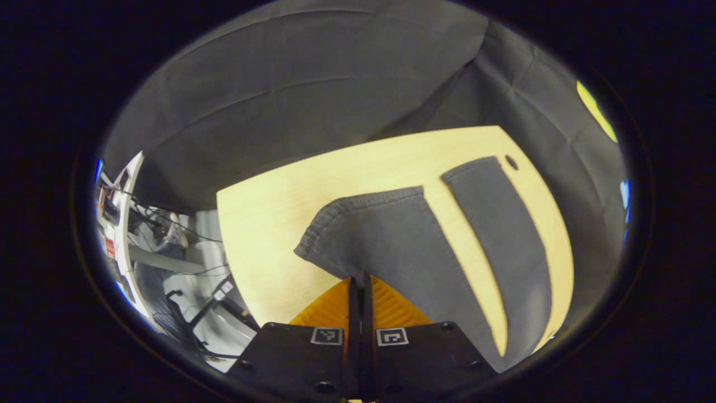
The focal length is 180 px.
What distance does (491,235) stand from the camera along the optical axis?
0.242 meters

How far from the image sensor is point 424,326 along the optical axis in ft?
0.202

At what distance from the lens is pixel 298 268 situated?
0.204 m

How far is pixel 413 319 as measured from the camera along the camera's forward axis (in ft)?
0.248

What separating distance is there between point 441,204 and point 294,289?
0.827 feet

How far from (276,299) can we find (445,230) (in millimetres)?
262

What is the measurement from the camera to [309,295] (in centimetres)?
19.1

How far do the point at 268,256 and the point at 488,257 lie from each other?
1.113 feet

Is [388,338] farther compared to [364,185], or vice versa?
[364,185]

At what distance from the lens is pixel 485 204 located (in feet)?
0.871

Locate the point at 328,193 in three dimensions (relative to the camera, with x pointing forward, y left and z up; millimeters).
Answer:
(244, 39, 17)

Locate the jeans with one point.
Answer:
(391, 240)

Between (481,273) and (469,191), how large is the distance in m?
0.163

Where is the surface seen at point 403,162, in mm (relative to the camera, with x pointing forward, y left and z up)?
(276, -75, 78)

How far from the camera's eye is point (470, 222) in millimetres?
251

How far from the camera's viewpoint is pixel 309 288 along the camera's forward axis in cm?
19.6

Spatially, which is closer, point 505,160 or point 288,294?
point 288,294

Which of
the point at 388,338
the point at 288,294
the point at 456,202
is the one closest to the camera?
the point at 388,338
